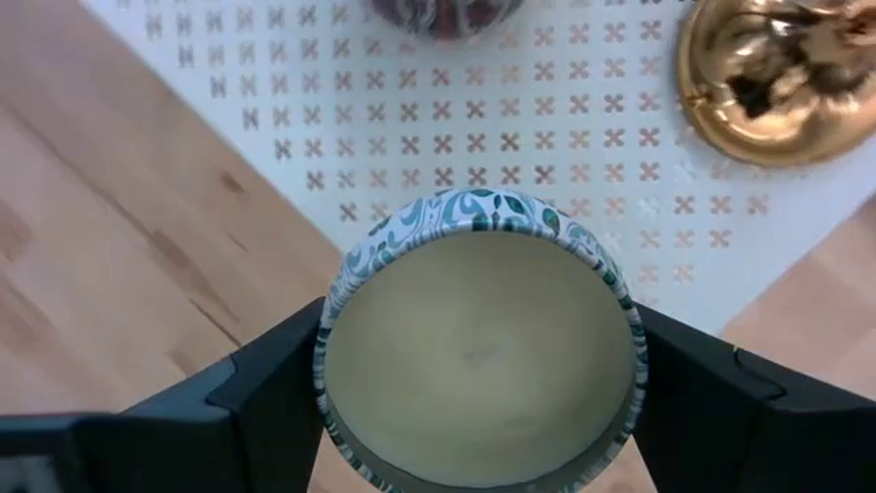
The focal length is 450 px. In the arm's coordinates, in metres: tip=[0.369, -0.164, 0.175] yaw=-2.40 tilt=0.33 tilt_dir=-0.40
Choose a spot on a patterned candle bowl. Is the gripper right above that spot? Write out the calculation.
Patterned candle bowl: pixel (482, 354)
Where the gripper would land: (478, 323)
Offset right in the image ≈ 0.001 m
Offset up in the image ≈ -0.001 m
Image right, in the arm's axes = (cos(yaw), sin(yaw)) = (cos(-2.40), sin(-2.40)) = (-0.737, -0.675)
Image up, in the arm's axes = (-sin(yaw), cos(yaw)) = (0.675, -0.737)
Move = offset right × image right + offset up × image up = 0.001 × (-0.737, -0.675) + (-0.001) × (0.675, -0.737) = (-0.001, 0.000) m
Goal = tip + move = (0.369, -0.164) + (-0.001, 0.000) = (0.368, -0.164) m
Length of the move = √((-0.001)² + 0.000²) = 0.001 m
Lined up (within 0.02 m)? 0.001 < 0.02, so yes
